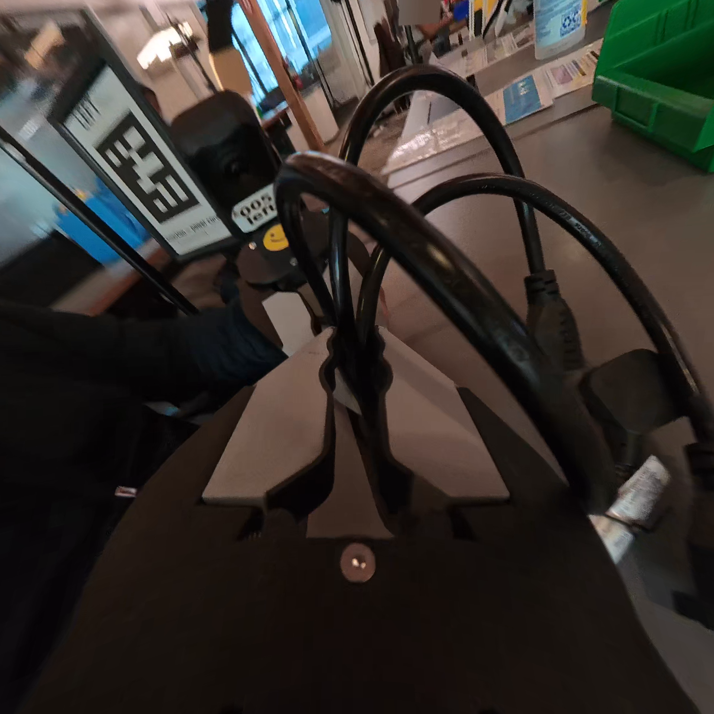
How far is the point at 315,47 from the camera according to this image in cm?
487.5

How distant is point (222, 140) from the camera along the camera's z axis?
0.503 feet

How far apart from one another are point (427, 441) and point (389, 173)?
636mm

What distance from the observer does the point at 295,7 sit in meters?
4.607

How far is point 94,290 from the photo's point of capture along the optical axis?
1.217 meters

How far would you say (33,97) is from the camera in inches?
115.58

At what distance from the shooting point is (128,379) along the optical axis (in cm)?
36.8

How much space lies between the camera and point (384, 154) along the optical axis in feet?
10.924

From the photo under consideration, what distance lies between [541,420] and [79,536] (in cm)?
33.0

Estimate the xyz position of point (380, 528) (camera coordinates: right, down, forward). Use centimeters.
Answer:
(1.4, 10.4, 18.2)

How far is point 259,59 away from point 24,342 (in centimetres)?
601.6

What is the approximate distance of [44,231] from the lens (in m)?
2.866

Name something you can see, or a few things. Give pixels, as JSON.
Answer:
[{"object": "cords", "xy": [425, 247]}, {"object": "green bin", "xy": [656, 85]}]

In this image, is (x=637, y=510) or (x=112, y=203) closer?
(x=637, y=510)

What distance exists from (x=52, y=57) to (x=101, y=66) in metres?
4.515

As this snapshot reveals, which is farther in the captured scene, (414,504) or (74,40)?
(74,40)

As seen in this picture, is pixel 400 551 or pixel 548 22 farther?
pixel 548 22

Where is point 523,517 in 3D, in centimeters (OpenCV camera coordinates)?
(3.3, 3.2, 6.0)
